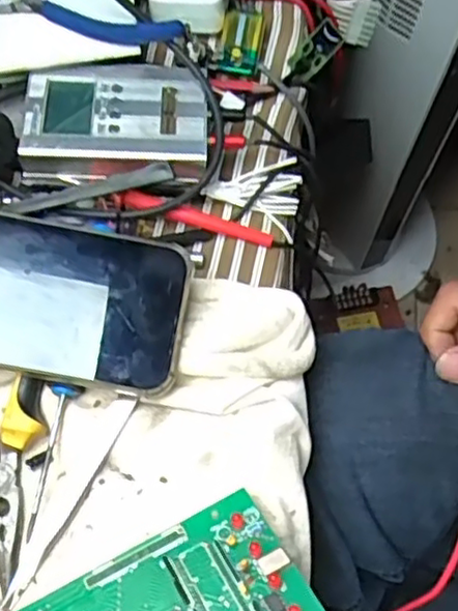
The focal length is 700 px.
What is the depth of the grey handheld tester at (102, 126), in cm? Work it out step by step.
Endpoints: (22, 123), (209, 114)
True span ≈ 10.6 cm
Span in the image = √((209 − 22)² + (123 − 114)²) = 187 px
Distance from the camera = focal length × true span / span in the image = 700 × 10.6 / 187 = 39.7 cm
